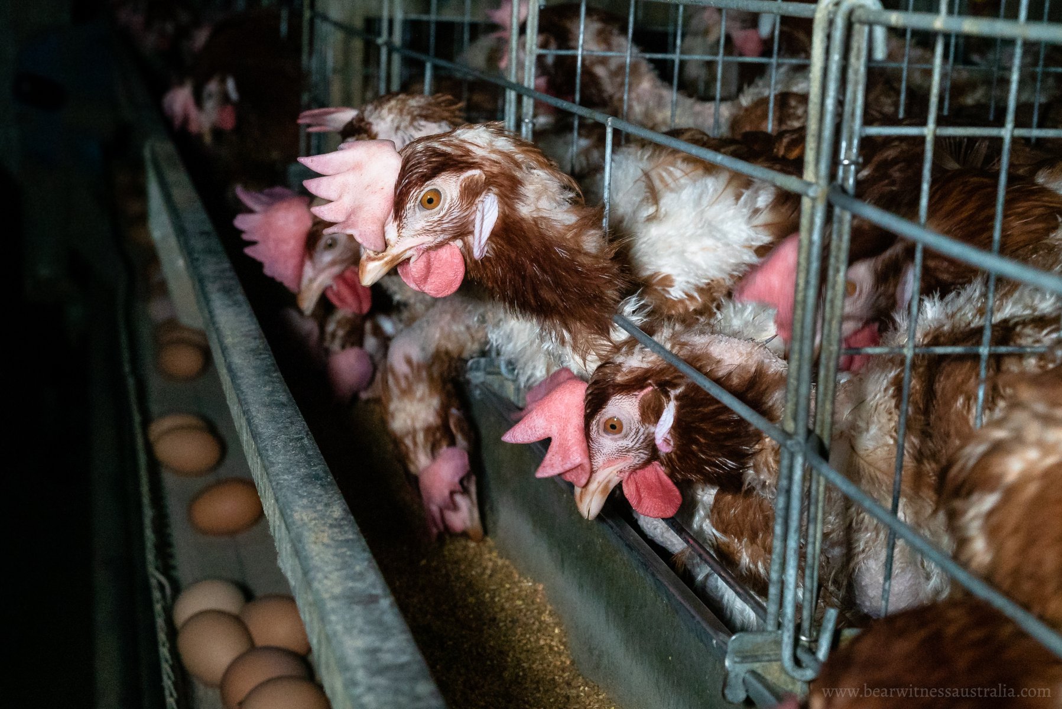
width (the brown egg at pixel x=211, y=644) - 4.3cm
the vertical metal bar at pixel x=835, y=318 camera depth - 77.9cm
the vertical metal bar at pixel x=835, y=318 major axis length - 30.3cm
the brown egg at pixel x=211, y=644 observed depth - 112.6cm
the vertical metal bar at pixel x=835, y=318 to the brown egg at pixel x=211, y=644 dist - 56.0cm
